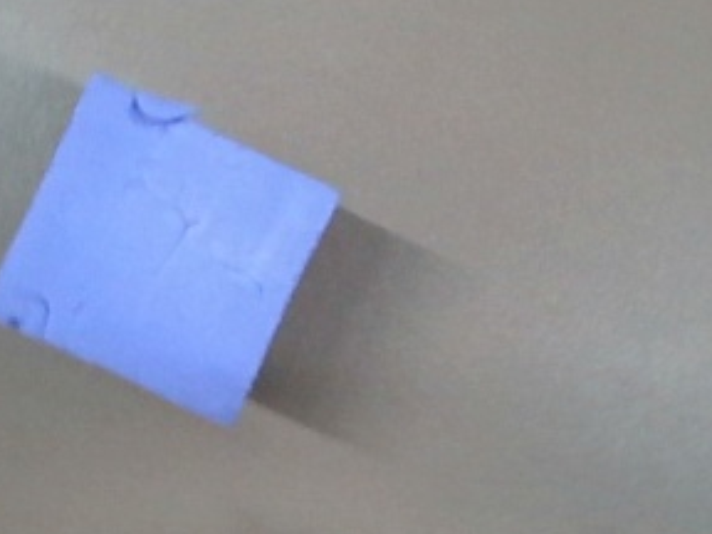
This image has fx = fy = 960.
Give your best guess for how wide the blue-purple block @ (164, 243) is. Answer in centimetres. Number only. 6.1
